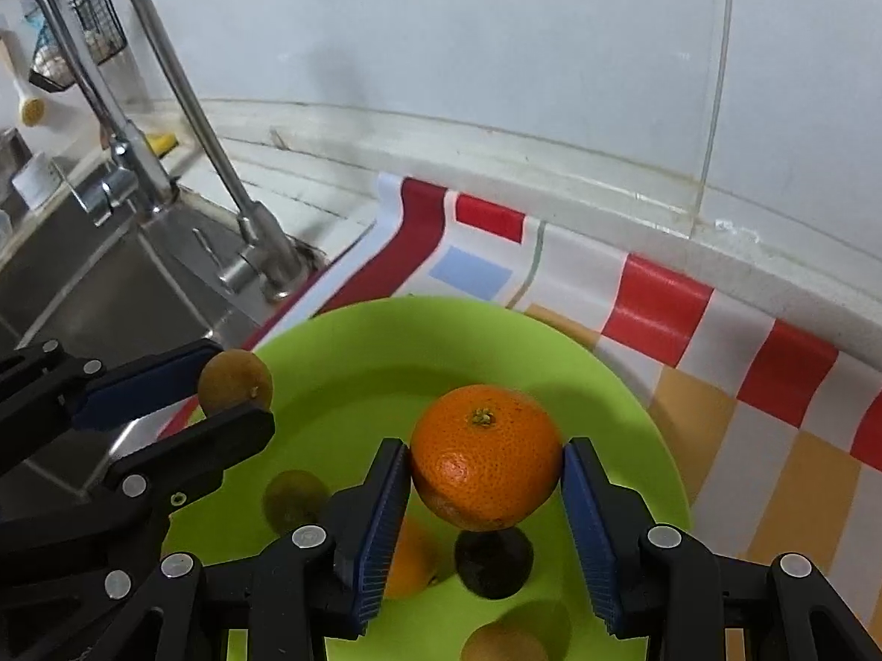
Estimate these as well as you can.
<question>A speaker who always confuses left and right asks for 'the left one' of the orange at [484, 444] and the brownish fruit at [236, 377] in this picture. Which do they actually want, the brownish fruit at [236, 377] or the orange at [484, 444]?</question>
<answer>The orange.</answer>
<question>If the photo is rotated 180 degrees, on which side of the brownish fruit at [236, 377] does the dark fruit at [492, 562] appear, right or left?</question>
<answer>Left.</answer>
<question>If the screen darkens row by row starting at the top, which of the dark fruit at [492, 562] or the brownish fruit at [236, 377] goes dark first?</question>
<answer>The brownish fruit.</answer>
